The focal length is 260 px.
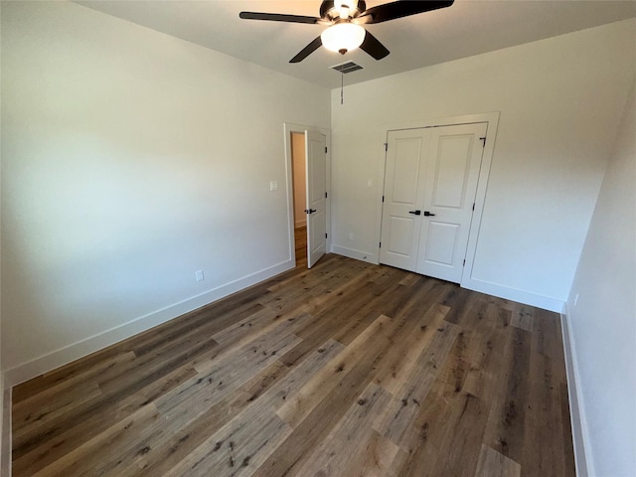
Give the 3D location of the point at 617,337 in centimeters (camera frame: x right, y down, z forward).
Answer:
(153, 51, 132)

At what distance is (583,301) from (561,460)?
51.2 inches

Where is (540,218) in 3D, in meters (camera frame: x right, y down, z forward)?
(2.34, -0.21, 2.71)

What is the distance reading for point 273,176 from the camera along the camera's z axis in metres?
3.38

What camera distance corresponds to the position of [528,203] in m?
2.75

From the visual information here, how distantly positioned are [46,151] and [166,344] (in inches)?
68.8

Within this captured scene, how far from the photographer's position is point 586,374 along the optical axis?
5.43 ft

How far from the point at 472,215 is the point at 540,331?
4.49 ft

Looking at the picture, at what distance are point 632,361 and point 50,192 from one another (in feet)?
11.5

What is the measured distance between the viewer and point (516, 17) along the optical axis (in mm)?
2035

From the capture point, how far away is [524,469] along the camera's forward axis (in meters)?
1.36

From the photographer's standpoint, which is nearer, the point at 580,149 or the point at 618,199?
the point at 618,199

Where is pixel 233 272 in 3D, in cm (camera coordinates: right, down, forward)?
(-105, 42, 318)

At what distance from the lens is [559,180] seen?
2549 mm

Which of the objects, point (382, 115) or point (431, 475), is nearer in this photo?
point (431, 475)

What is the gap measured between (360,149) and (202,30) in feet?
7.92

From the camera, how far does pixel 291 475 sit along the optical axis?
1341 mm

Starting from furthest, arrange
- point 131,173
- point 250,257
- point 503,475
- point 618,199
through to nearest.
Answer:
point 250,257 → point 131,173 → point 618,199 → point 503,475

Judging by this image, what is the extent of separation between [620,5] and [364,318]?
3.17 m

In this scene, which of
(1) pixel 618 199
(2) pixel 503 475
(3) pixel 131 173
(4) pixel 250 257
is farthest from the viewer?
(4) pixel 250 257

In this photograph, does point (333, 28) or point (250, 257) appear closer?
point (333, 28)

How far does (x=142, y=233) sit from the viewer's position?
2.37 meters

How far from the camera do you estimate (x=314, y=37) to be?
90.9 inches
